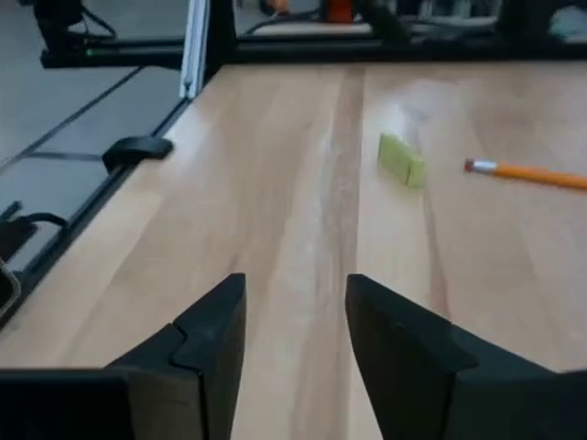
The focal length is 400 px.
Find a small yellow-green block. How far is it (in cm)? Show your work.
Location: (400, 159)
Edge pixels: (392, 172), (412, 148)
Size in the image = √((412 - 392)² + (172 - 148)²) = 31 px
True size ≈ 2.3 cm
Distance = focal length · true size / size in the image = 400 · 2.3 / 31 = 29.7 cm
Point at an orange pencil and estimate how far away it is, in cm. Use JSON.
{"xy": [569, 181], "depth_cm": 26.3}
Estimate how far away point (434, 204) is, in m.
0.26
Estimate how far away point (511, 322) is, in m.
0.19
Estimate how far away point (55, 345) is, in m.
0.20
